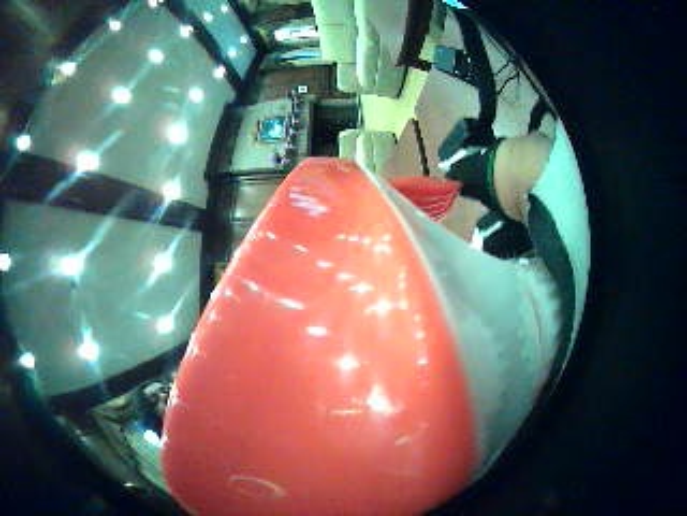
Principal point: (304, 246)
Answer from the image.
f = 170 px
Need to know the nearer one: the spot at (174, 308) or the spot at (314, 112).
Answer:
The spot at (174, 308)
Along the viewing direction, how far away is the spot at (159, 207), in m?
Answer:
2.84 m
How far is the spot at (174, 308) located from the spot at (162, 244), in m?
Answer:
1.55 m
